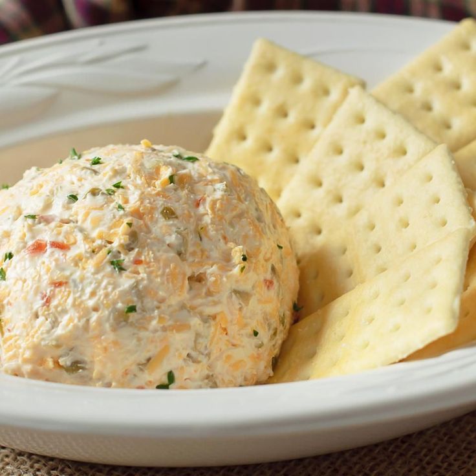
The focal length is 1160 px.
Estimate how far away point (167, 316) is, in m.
0.248
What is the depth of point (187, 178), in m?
0.268
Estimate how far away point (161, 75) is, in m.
0.355
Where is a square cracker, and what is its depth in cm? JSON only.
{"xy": [343, 189], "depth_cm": 29.8}
